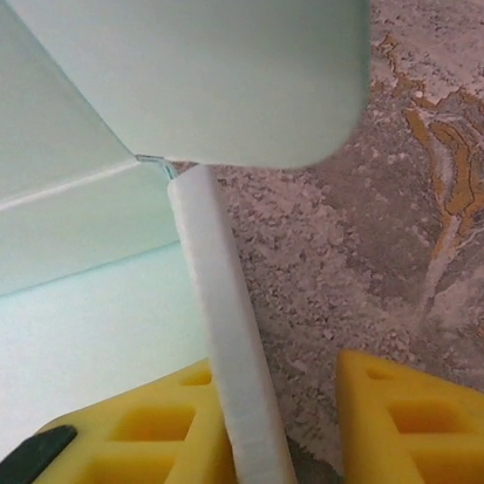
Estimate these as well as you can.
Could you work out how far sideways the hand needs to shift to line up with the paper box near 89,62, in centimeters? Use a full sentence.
Relative to the jaws, the side-to-side position of the paper box near 89,62 is 2.3 cm to the left.

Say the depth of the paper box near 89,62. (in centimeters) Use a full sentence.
By my estimate, the paper box near 89,62 is 4.9 cm from the camera.

